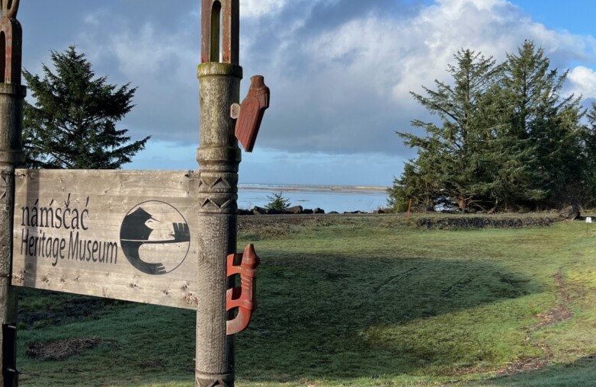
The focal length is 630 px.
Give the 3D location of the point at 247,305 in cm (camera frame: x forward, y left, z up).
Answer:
(454, 36, -80)

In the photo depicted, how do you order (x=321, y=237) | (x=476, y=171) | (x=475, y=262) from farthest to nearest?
1. (x=476, y=171)
2. (x=321, y=237)
3. (x=475, y=262)

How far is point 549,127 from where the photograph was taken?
148 feet

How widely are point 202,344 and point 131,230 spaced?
47.8 inches

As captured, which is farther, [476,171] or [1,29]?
[476,171]

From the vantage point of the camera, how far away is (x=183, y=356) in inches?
431

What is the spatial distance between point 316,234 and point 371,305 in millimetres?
9462

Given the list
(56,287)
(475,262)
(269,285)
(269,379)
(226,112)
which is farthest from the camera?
(475,262)

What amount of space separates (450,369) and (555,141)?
38.2 m

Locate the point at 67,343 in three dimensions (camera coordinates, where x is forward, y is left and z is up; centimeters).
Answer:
(1111, 407, -265)

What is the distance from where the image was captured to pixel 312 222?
26254 mm

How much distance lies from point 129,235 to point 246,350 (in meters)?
6.86

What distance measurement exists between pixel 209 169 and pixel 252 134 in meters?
0.46

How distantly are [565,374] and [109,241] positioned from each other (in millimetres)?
6728

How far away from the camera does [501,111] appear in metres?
42.0

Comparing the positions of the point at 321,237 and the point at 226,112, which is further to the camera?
the point at 321,237

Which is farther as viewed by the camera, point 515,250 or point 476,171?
point 476,171

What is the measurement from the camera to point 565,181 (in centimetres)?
4547

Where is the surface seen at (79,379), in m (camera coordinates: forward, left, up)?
(8.58, 2.97, -2.54)

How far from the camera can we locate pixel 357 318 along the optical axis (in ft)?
46.5

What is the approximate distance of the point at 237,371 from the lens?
10.2 m

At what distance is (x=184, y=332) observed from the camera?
488 inches

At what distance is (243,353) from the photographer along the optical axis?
11.5m
